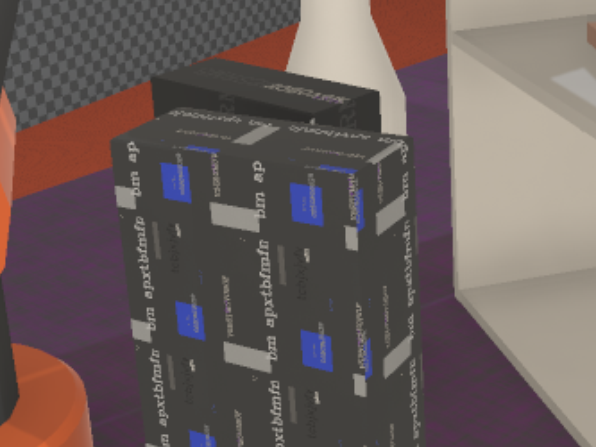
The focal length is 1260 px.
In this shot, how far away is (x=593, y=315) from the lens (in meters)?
0.65

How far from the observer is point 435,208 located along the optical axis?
2.682ft

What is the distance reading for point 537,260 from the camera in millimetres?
694

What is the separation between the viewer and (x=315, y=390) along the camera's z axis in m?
0.42

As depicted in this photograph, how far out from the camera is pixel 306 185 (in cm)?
38.9

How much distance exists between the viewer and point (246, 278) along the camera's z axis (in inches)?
16.40
